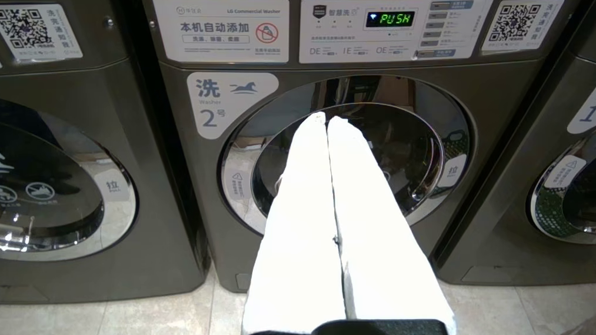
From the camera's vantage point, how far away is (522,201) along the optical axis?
93.1 cm

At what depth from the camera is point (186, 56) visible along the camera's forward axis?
58.5cm

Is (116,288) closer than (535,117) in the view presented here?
No

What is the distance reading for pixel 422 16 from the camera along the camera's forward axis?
21.87 inches

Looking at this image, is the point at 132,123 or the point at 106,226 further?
the point at 106,226

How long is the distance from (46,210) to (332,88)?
2.281 feet

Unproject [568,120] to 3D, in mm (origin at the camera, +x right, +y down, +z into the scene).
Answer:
(517, -91, 738)

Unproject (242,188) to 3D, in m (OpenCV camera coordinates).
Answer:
(-0.121, 0.044, 0.833)

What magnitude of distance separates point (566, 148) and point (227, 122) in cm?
68.4

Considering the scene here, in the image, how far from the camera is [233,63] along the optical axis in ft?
1.955

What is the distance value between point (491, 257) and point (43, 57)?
1.188 m

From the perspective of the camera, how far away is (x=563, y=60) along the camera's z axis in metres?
0.681

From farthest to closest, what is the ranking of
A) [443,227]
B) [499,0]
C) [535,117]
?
[443,227] > [535,117] > [499,0]

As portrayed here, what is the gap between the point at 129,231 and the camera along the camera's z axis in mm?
938

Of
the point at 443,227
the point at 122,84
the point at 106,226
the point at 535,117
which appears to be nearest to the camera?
the point at 122,84

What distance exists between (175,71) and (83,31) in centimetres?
13.9

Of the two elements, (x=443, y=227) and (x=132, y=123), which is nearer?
(x=132, y=123)

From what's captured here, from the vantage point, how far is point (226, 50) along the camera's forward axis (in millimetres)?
577

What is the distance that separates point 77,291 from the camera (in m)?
1.137

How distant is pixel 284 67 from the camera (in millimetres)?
606

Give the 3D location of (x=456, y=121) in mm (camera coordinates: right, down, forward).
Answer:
(304, -88, 744)

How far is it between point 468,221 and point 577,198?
0.254m
